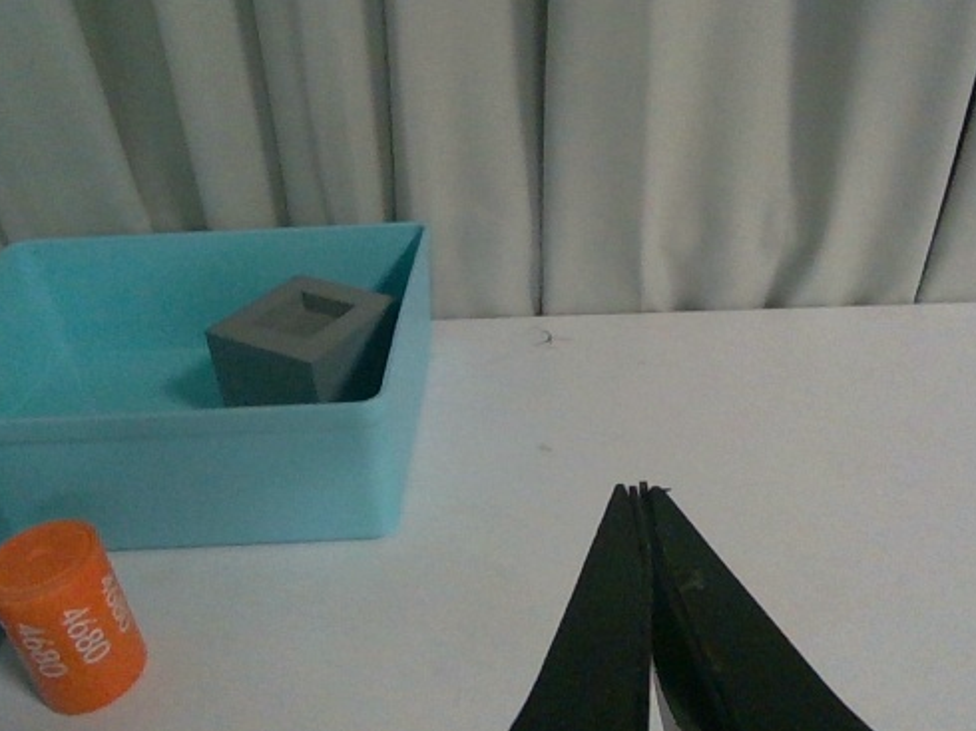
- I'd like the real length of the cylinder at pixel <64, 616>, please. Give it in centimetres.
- 9.2 cm
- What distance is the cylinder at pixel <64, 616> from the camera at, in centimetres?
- 34.0 cm
